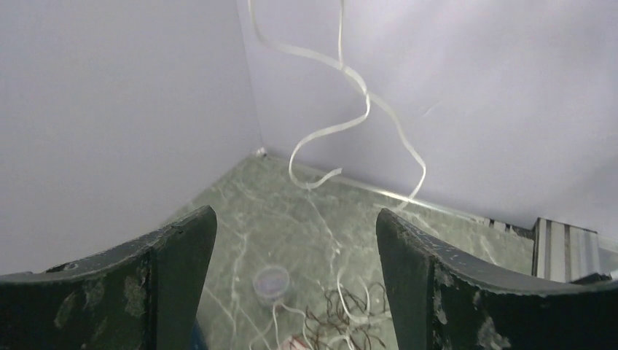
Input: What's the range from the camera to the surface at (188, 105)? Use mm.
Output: Approximately 693 millimetres
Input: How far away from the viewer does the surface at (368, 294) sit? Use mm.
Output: Approximately 531 millimetres
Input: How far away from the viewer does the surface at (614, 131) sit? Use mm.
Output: Approximately 493 millimetres
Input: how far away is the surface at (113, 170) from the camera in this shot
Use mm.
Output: Approximately 590 millimetres
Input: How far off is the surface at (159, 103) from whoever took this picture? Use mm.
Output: Approximately 634 millimetres
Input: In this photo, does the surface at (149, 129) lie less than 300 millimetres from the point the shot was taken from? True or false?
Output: False
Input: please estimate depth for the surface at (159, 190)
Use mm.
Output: Approximately 686 millimetres
